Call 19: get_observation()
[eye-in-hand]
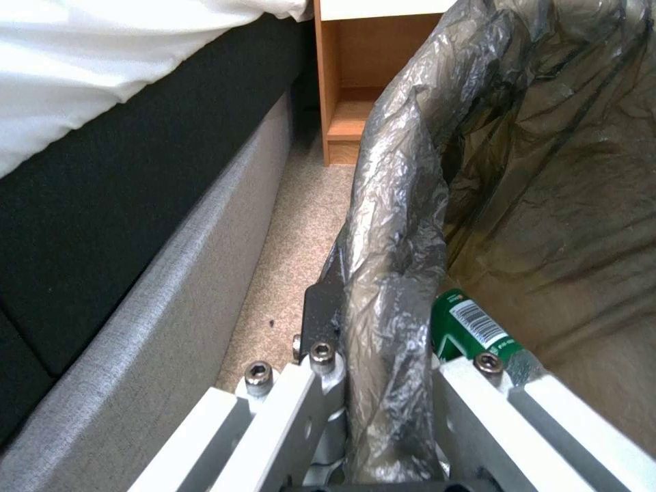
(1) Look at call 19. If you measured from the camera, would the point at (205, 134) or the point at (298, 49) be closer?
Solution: The point at (205, 134)
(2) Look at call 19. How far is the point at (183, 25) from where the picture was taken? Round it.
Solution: 37 cm
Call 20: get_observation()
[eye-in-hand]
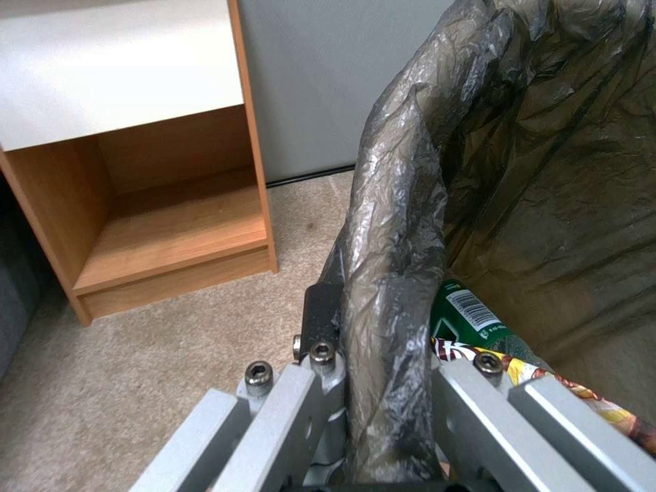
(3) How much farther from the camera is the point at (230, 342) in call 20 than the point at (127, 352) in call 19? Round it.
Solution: 26 cm
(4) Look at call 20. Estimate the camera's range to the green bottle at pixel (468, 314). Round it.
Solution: 17 cm
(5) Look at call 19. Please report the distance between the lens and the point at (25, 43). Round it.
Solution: 23 cm
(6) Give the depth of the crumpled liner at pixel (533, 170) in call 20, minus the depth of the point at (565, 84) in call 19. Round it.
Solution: 4 cm
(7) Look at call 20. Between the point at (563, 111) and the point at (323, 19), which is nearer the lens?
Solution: The point at (563, 111)
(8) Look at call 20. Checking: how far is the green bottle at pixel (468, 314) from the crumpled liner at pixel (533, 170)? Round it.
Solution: 9 cm
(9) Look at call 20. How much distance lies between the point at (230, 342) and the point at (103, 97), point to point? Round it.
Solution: 34 cm
